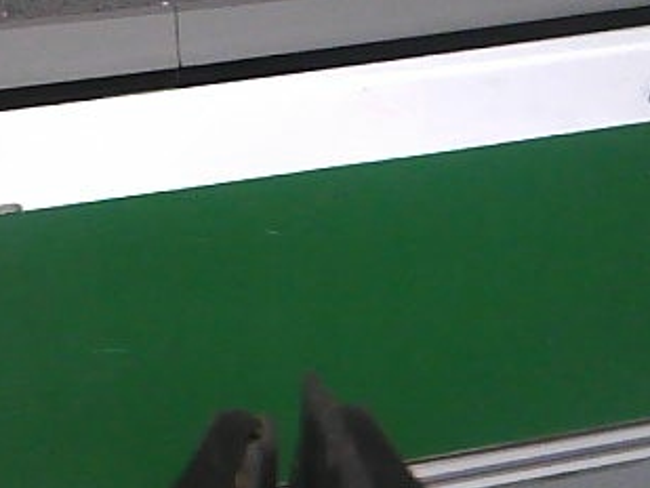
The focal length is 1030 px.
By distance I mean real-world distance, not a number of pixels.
[request] What's the as-the-crow-flies distance from the spot at pixel <270, 144> to the spot at pixel <38, 38>?
[reply] 5.5 inches
[request] What depth does the camera see the spot at pixel <64, 474> at?
[reply] 12.9 inches
[request] How much distance separates the camera from the spot at pixel <411, 299>?
[reply] 15.2 inches
[request] Say how far the spot at pixel <64, 474> is from the spot at pixel <411, 299>.
[reply] 5.5 inches
[request] Which of the spot at pixel <38, 38> and the spot at pixel <327, 318> is the camera farther from?
[reply] the spot at pixel <38, 38>
[request] Are the camera and the spot at pixel <221, 337> separated by more than 6 inches? True or false?
[reply] true
[request] Which is nearer in depth, the spot at pixel <116, 280> or the spot at pixel <270, 144>?
[reply] the spot at pixel <116, 280>
